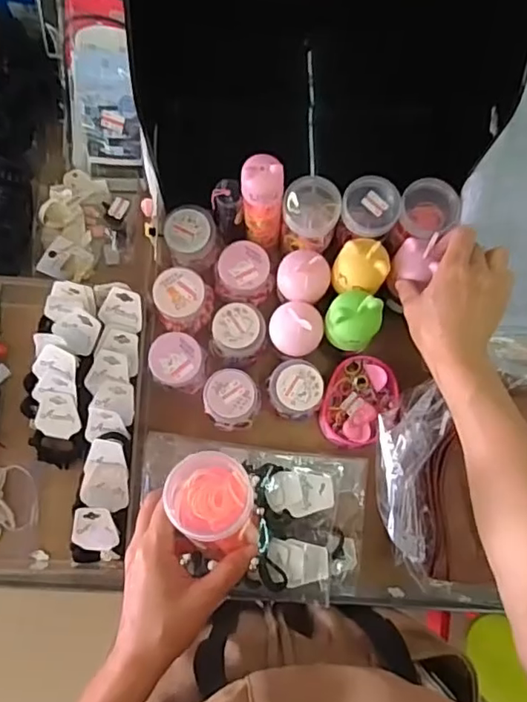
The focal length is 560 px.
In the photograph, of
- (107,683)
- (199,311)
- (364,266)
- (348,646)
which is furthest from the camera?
(199,311)

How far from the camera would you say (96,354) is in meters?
0.580

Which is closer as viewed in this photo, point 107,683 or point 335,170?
point 107,683

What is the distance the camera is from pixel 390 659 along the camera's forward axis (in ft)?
1.373

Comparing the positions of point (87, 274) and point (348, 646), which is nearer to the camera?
point (348, 646)

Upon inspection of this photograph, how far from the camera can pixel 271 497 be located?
1.778 feet

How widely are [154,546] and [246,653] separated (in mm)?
123

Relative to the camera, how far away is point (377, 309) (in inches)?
20.95

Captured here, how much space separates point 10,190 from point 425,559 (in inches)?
21.82

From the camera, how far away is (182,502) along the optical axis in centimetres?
37.3

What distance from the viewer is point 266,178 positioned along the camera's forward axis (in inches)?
20.21

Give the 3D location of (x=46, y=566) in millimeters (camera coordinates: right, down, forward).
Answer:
(-226, 225, 558)

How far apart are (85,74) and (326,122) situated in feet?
0.840

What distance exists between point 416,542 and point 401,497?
0.047m

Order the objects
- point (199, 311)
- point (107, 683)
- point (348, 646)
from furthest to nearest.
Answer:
point (199, 311) → point (348, 646) → point (107, 683)

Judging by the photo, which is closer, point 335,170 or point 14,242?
point 14,242

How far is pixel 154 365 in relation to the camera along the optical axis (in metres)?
0.559

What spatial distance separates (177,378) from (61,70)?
0.357m

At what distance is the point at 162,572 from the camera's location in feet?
1.188

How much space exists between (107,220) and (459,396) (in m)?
0.414

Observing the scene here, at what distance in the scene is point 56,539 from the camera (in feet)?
1.855

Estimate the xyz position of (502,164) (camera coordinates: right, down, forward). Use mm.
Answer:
(231, -178, 568)

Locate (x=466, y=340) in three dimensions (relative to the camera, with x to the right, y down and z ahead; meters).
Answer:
(0.167, -0.007, 0.466)
